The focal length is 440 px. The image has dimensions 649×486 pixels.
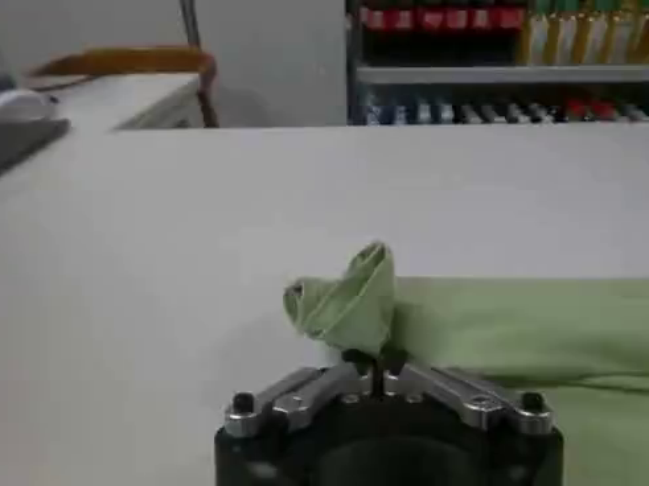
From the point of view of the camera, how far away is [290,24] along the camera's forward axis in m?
1.691

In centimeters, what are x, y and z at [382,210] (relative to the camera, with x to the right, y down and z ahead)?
(5.0, -2.8, 37.4)

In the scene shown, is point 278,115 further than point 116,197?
Yes

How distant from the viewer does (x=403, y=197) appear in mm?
394

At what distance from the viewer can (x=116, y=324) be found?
0.269 meters

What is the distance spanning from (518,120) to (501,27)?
0.267m

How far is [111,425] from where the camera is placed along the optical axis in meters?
0.208

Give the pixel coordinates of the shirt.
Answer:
(349, 296)

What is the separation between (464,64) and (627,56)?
450mm

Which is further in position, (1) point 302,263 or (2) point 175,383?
(1) point 302,263

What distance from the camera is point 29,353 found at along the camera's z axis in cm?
25.2

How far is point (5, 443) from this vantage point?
20.3 centimetres

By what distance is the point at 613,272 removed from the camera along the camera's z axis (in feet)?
0.935

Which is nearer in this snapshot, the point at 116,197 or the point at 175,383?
the point at 175,383

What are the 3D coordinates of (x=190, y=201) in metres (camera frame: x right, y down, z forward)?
(-0.123, -0.038, 0.410)

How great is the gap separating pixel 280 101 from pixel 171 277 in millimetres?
1670

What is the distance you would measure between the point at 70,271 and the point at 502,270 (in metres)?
0.305

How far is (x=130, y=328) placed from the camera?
10.46 inches
